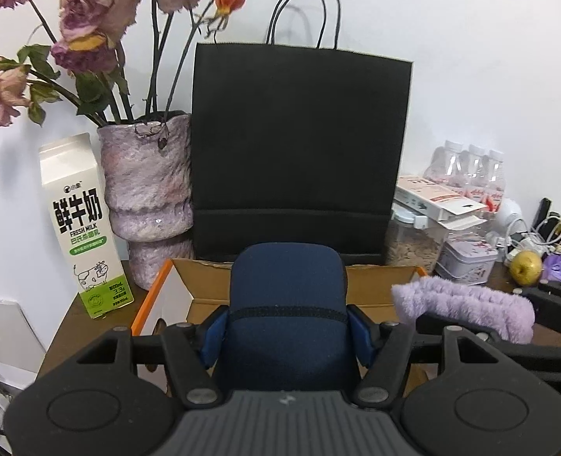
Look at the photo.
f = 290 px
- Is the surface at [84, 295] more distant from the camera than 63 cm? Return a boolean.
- False
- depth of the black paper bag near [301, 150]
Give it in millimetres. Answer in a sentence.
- Looking through the camera, the black paper bag near [301, 150] is about 324 mm away.
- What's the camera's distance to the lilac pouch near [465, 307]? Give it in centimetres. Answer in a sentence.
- Seen from the camera, the lilac pouch near [465, 307] lies at a depth of 12.5 cm.
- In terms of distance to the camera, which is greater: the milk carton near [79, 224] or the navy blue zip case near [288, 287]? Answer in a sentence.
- Depth comparison of the milk carton near [79, 224] and the navy blue zip case near [288, 287]: the farther is the milk carton.
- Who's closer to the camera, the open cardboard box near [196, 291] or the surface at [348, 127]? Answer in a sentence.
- Between the open cardboard box near [196, 291] and the surface at [348, 127], the one that comes first in depth is the surface at [348, 127].
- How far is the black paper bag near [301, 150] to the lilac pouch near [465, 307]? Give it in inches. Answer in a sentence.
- In the real scene, the black paper bag near [301, 150] and the lilac pouch near [465, 307] are separated by 9.7 in, point to point.
